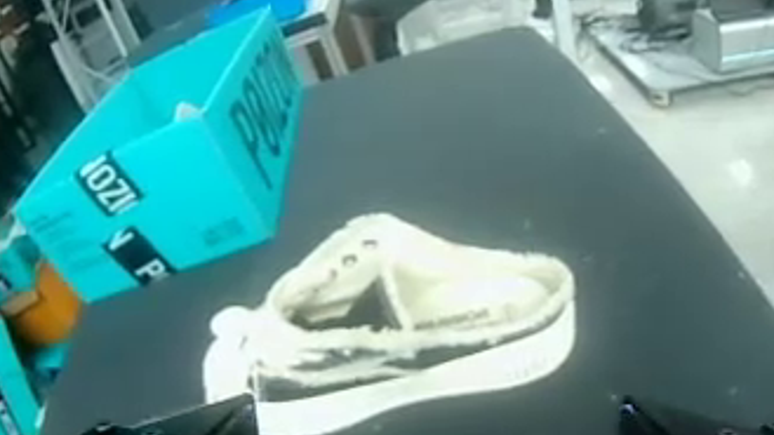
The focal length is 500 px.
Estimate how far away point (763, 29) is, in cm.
156.4
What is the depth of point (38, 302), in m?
1.198
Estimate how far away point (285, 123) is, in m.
0.637
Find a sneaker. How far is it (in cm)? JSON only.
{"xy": [434, 332], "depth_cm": 26.0}
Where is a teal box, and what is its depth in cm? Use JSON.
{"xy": [168, 182], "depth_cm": 42.8}
